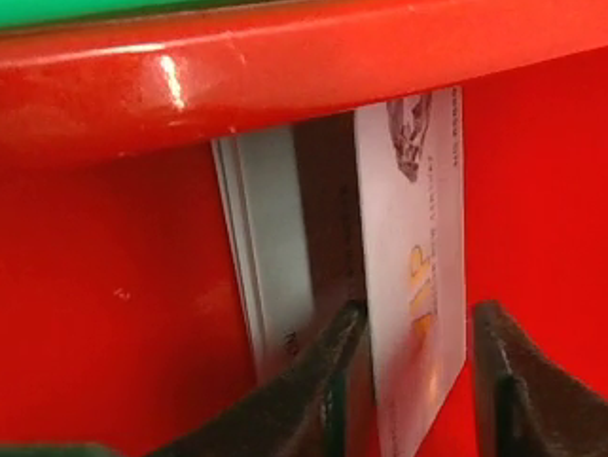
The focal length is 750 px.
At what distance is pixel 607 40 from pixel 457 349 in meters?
0.104

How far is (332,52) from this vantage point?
0.228 ft

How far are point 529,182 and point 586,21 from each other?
71 mm

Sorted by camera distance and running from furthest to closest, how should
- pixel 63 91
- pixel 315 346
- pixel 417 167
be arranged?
pixel 417 167 → pixel 315 346 → pixel 63 91

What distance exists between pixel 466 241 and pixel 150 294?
0.073 m

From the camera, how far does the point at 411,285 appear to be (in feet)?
0.467

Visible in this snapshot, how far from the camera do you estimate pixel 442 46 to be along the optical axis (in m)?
0.075

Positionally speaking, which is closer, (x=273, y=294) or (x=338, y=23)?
(x=338, y=23)

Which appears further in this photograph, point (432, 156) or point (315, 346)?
point (432, 156)

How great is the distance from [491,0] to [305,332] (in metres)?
0.107

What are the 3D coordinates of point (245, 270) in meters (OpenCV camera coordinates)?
(-0.012, 0.009, 0.160)

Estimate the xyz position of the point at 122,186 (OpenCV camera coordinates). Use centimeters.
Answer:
(-3.3, -0.8, 14.3)

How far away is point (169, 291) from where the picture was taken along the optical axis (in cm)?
15.5

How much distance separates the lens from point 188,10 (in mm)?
68

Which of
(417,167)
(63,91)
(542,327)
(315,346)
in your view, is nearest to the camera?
(63,91)

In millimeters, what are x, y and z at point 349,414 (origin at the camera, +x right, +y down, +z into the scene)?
(6, 25, 102)

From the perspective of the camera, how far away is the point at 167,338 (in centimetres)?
15.8

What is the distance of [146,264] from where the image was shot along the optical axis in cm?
15.1

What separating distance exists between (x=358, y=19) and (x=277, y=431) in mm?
44

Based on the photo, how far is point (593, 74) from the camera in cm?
12.7

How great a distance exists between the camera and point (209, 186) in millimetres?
152

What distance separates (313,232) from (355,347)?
5.0 centimetres

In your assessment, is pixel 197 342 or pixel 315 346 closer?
pixel 315 346
